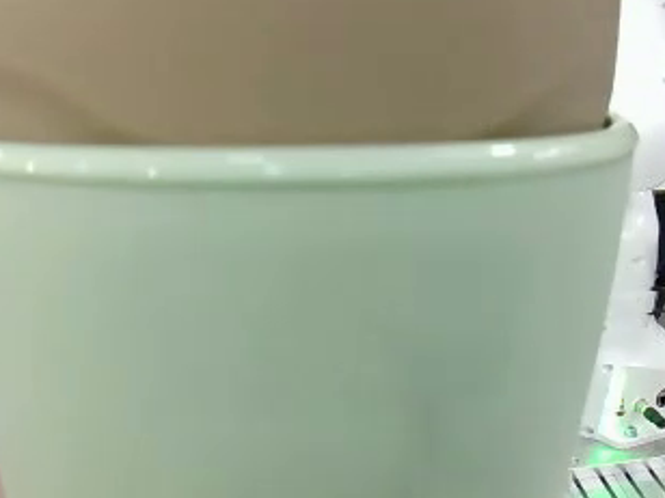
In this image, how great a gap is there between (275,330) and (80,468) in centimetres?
2.5

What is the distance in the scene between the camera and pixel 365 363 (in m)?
0.064

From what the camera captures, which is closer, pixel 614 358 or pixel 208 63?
pixel 208 63

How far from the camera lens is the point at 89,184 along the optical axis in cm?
5.7

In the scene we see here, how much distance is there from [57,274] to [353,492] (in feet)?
0.107

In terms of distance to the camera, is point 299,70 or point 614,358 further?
point 614,358

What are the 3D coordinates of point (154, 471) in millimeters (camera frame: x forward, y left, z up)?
(67, 16, -20)

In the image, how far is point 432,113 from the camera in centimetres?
6.1

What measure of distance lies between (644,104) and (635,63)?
1.88 inches

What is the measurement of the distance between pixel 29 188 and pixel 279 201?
2.0cm

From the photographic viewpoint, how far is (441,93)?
61 millimetres

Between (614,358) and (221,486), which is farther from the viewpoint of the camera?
(614,358)

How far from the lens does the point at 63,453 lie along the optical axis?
2.70 inches

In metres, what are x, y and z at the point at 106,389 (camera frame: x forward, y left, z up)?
(0.064, 0.019, -0.012)

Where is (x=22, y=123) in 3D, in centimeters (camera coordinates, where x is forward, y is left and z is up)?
(6.1, 2.5, 1.1)

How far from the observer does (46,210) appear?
59mm

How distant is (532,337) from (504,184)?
0.053ft

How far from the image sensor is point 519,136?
0.211 ft

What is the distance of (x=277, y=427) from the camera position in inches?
2.57

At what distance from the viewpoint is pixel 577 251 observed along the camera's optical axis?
0.070 meters
